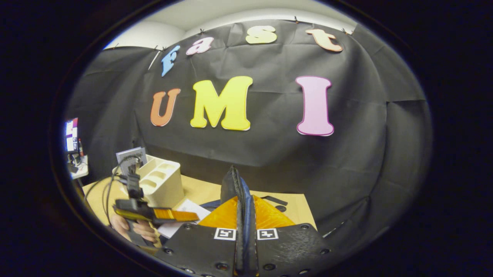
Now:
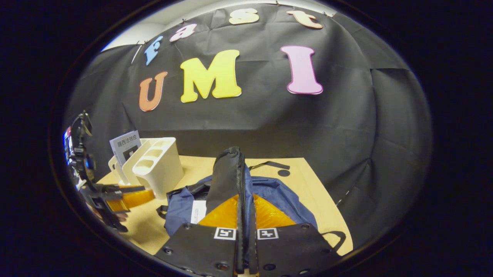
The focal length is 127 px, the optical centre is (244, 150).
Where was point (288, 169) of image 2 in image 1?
[285, 205]
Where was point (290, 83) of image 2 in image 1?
[300, 122]
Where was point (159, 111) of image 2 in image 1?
[168, 129]
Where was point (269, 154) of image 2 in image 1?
[270, 188]
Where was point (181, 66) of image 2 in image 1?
[193, 86]
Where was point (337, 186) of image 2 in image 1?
[330, 220]
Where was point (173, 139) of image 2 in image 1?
[178, 165]
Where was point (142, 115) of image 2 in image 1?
[152, 130]
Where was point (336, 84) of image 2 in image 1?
[348, 123]
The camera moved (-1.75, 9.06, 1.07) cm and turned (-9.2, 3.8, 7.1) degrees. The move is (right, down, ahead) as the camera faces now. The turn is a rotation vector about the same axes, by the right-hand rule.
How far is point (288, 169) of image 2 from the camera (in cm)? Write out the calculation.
In image 1: (285, 205)
Lens distortion: too large to triangulate
Estimated depth ≈ 55.0 cm
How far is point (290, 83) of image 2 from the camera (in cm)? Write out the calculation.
In image 1: (300, 122)
Lens distortion: too large to triangulate
Estimated depth ≈ 44.8 cm
